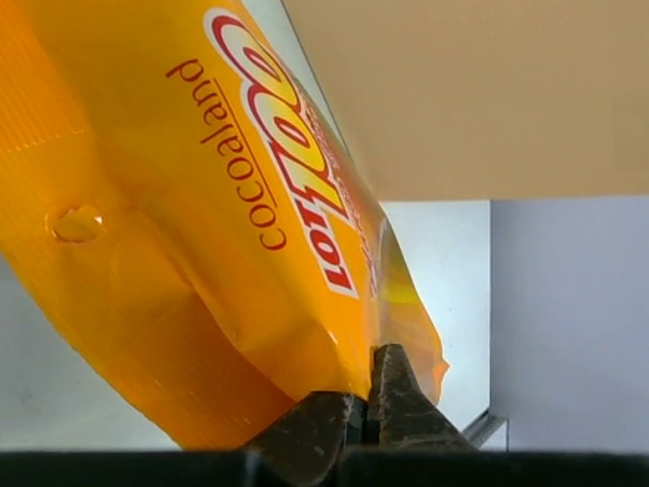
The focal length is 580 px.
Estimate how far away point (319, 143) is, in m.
0.138
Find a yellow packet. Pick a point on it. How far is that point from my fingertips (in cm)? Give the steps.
Where the fingertips would meet: pixel (378, 355), depth ~ 14.9 cm
Yellow packet: pixel (165, 189), depth ~ 11.7 cm
Forward = object depth - fingertip depth = 11.7 - 14.9 = -3.2 cm
Right of the fingertips ~ -4.2 cm
Down from the fingertips ~ -3.7 cm
Distance = sqrt(forward**2 + right**2 + down**2) = sqrt((-3.2)**2 + (-4.2)**2 + (-3.7)**2) = 6.4 cm
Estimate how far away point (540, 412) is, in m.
0.892
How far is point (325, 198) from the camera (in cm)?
12.9
